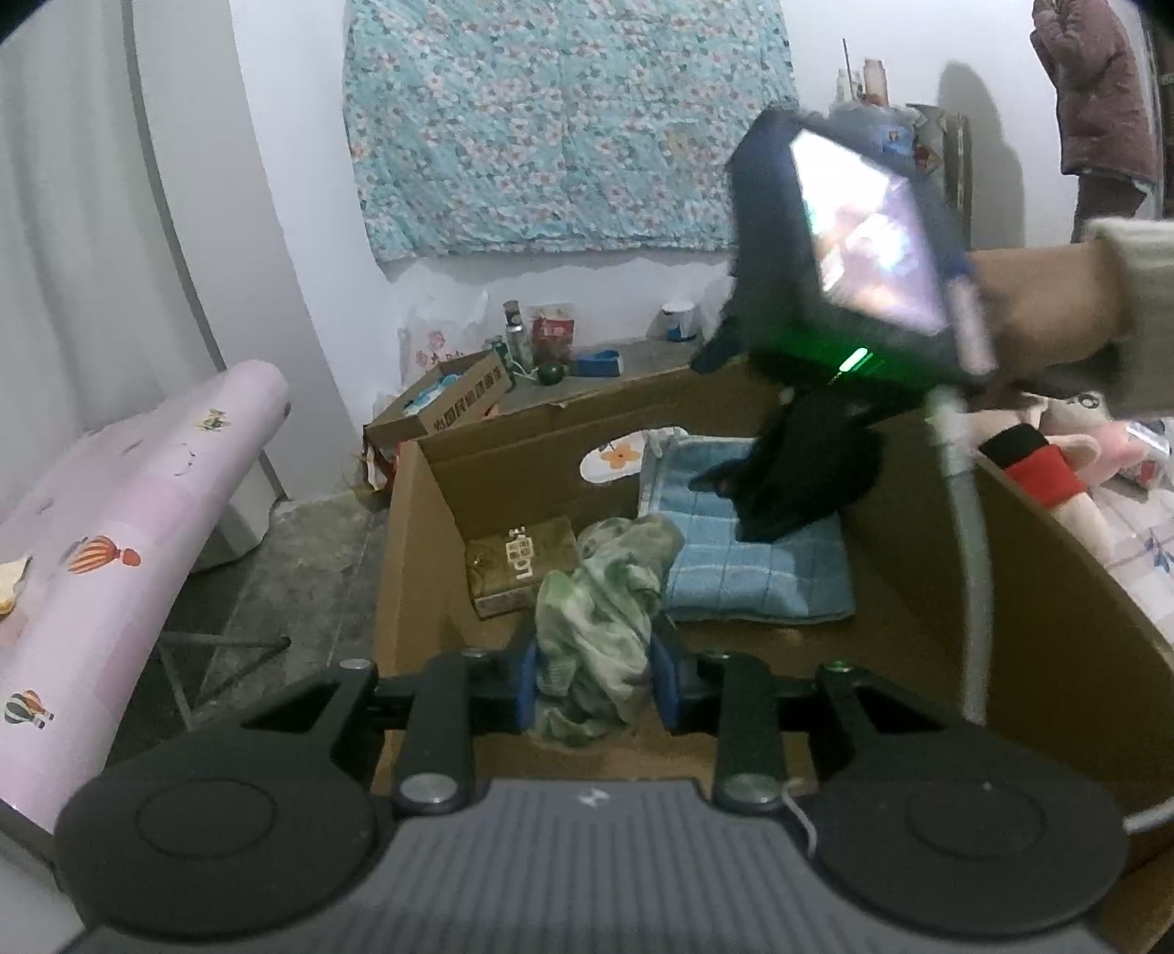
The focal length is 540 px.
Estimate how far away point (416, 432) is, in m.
1.170
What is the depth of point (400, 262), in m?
1.522
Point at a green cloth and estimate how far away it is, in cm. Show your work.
Location: (593, 617)
Opposite edges: (535, 612), (650, 637)
Apparent size = √((650 - 535)² + (637 - 612)²) = 118 px
True size ≈ 2.7 cm
Depth = focal length × true size / apparent size = 540 × 2.7 / 118 = 12.4 cm
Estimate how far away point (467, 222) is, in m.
1.474
